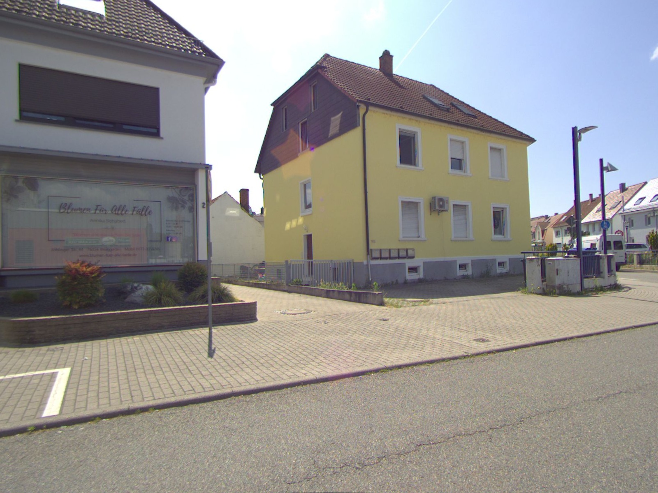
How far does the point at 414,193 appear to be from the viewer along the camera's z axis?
17.9 meters

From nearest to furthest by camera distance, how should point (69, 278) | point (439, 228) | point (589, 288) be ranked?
point (69, 278) → point (589, 288) → point (439, 228)

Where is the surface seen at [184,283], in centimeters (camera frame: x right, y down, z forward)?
(-349, 86, 982)

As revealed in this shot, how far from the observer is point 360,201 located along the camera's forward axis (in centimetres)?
1631

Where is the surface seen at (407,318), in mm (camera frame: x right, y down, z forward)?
(1605, 1408, 8267)

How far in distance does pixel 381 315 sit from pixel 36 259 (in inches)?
347

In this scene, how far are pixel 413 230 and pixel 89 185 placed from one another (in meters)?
12.4

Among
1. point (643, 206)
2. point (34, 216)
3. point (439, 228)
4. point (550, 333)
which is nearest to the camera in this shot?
point (550, 333)

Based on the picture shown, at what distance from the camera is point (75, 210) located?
10818 mm

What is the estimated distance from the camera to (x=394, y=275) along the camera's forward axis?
673 inches

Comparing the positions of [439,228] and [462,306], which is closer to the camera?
[462,306]

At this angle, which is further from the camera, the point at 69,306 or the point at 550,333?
the point at 69,306

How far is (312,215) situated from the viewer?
19.5 m

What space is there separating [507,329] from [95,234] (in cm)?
1042

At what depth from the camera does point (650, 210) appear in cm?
5715

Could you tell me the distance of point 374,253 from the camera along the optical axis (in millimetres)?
16463

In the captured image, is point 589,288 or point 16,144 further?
point 589,288

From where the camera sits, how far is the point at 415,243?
17.8 m

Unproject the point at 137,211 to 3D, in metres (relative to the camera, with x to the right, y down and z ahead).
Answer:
(-5.42, -0.95, 11.55)

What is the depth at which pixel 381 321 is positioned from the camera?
26.2 feet

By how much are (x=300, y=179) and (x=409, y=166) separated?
229 inches

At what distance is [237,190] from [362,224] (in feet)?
53.7

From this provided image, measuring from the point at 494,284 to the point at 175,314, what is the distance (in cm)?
1127
